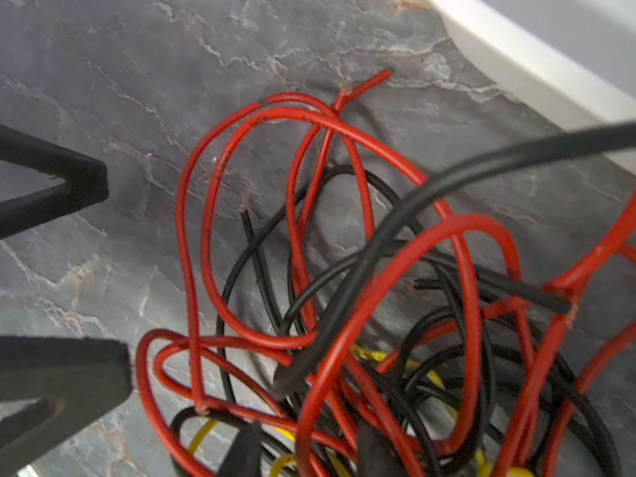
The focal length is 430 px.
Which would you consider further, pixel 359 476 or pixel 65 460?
pixel 65 460

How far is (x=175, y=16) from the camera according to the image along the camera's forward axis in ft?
0.609

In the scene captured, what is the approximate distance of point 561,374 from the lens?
0.137 meters

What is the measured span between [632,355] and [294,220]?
115 millimetres

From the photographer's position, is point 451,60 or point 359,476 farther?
point 451,60

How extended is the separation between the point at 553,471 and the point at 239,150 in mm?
147

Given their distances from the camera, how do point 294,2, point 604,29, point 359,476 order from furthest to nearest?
1. point 294,2
2. point 604,29
3. point 359,476

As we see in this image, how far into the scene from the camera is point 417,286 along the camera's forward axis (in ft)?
0.512

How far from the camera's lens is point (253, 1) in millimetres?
174

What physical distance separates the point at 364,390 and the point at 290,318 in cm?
4.6

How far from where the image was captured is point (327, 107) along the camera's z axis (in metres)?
0.162

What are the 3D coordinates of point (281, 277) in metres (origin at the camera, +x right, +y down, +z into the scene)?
(-0.014, 0.014, 0.174)

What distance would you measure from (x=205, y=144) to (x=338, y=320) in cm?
11.6

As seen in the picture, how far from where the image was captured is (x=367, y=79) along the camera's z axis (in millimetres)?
160

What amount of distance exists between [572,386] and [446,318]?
3.8cm

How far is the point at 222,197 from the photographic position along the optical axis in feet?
0.593

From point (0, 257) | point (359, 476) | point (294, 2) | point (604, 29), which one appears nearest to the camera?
point (359, 476)

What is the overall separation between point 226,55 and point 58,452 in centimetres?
19.1

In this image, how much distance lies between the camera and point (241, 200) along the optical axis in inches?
7.02

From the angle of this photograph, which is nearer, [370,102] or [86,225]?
[370,102]

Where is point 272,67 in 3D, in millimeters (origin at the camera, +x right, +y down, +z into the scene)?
(-18, -66, 172)

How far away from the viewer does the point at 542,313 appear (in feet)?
0.474

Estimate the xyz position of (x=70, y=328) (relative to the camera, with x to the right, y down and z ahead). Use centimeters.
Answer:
(-11.8, 4.0, 20.8)
